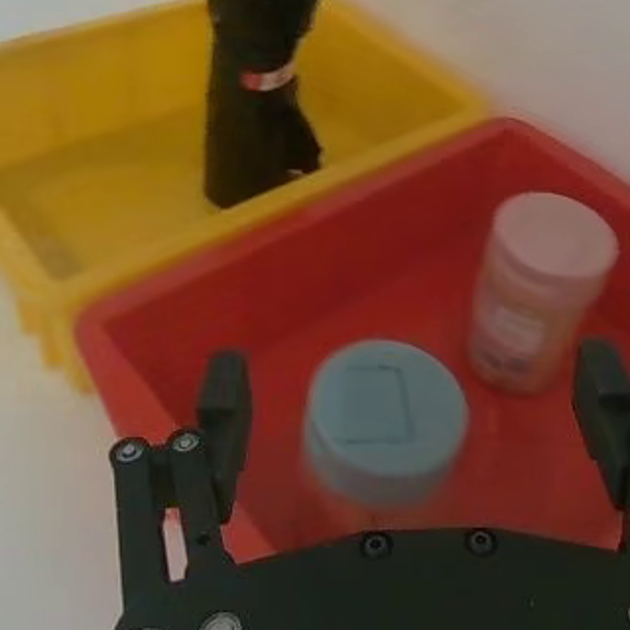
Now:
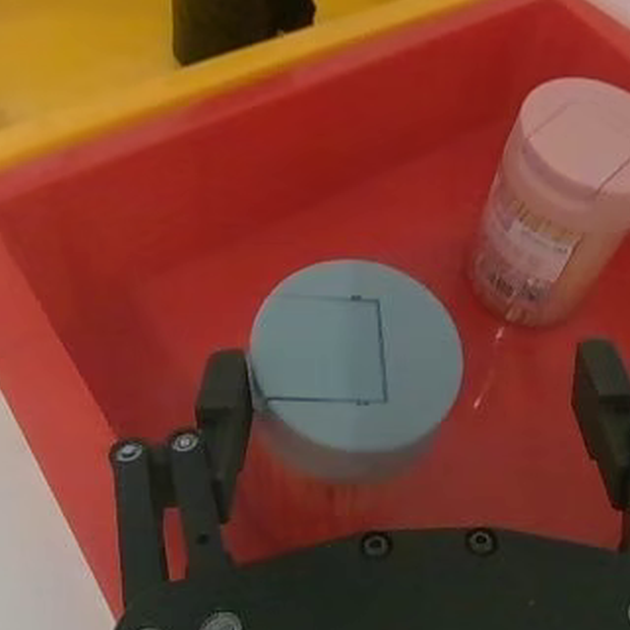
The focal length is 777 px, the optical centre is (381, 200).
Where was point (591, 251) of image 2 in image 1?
[560, 325]
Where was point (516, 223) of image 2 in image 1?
[500, 309]
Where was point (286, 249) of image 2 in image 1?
[314, 346]
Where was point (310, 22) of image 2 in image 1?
[320, 164]
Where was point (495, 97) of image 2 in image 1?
[471, 210]
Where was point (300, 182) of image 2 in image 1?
[322, 290]
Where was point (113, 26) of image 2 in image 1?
[151, 174]
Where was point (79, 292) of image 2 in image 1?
[156, 391]
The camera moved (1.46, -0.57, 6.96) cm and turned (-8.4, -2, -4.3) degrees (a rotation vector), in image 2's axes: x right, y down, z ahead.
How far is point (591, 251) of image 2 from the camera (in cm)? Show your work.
Same point in image 1: (560, 325)
Lens distortion: small
Corrected for the turn = (560, 325) rotated by (8.4, 2, 4.3) degrees = (581, 225)
Disparity in y = 225 - 251 = -26 px
Pixels from centre = 225 - 200 = 25 px
Depth = (focal length · move down - pixels from centre · move ahead) / disparity = (777 · (-0.57) - 25 · 6.96) / (-26) = (-442.89 - 174) / (-26) = -616.89 / (-26) = 23.7 cm
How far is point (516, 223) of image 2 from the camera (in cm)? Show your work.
Same point in image 1: (500, 309)
Lens distortion: small
Corrected for the turn = (500, 309) rotated by (8.4, 2, 4.3) degrees = (522, 204)
Disparity in y = 204 - 223 = -19 px
Pixels from centre = 204 - 200 = 4 px
Depth = (focal length · move down - pixels from centre · move ahead) / disparity = (777 · (-0.57) - 4 · 6.96) / (-19) = (-442.89 - 27.84) / (-19) = -470.73 / (-19) = 24.8 cm
